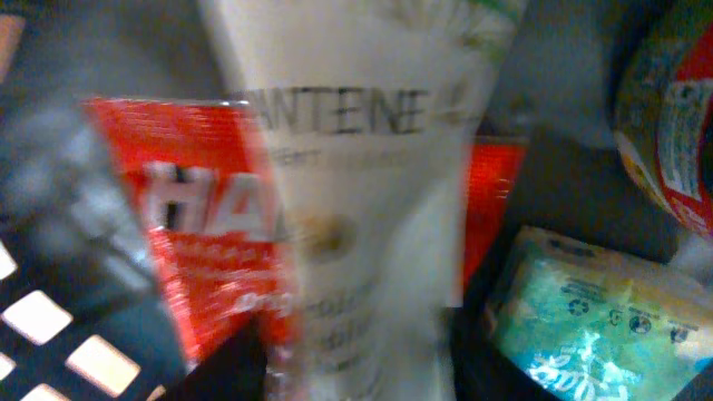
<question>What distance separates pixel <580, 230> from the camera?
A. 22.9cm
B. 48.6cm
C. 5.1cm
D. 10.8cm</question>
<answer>D.</answer>
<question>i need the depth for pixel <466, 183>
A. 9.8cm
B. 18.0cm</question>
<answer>A.</answer>
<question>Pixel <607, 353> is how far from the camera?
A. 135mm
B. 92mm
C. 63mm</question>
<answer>B.</answer>
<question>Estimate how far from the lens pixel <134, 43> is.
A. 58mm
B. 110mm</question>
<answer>B.</answer>
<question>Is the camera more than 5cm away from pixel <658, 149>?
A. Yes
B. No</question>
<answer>A.</answer>
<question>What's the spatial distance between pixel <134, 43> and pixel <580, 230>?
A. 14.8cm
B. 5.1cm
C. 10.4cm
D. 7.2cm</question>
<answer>A.</answer>
